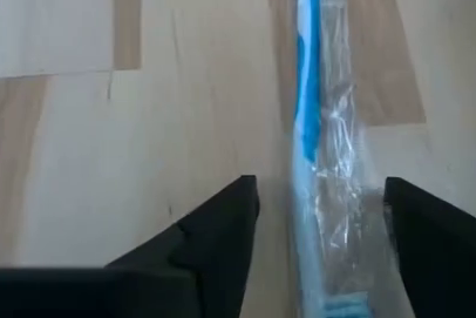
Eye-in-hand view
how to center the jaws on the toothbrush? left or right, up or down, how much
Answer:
0.3 centimeters to the right and 2.3 centimeters down.
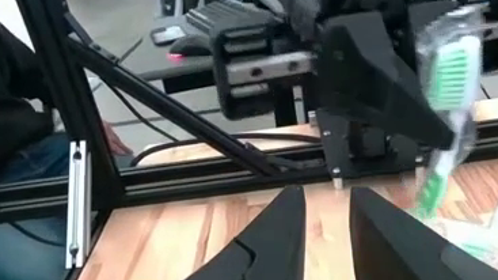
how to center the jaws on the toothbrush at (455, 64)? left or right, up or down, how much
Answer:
5.3 centimeters to the right and 2.0 centimeters up.
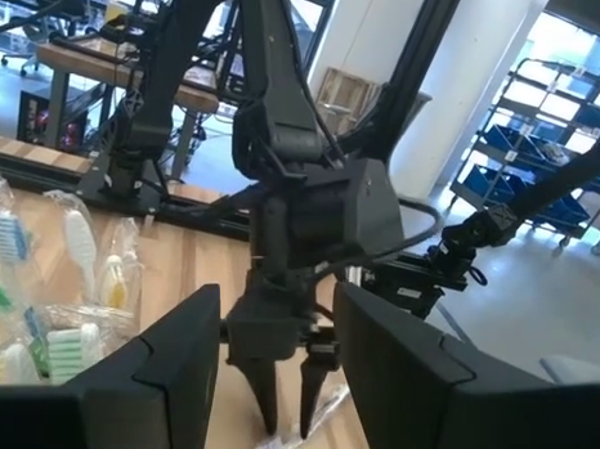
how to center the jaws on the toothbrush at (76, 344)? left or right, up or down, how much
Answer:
6.5 centimeters to the left and 2.7 centimeters down.
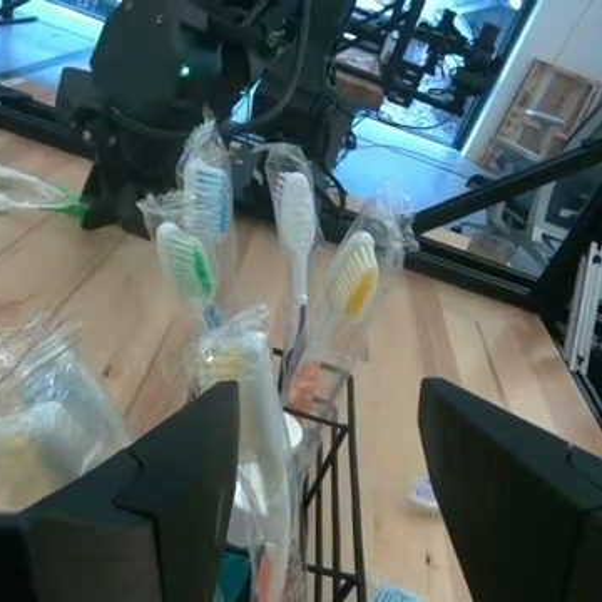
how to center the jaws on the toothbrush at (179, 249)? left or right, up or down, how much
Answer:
4.6 centimeters to the left and 1.1 centimeters up.
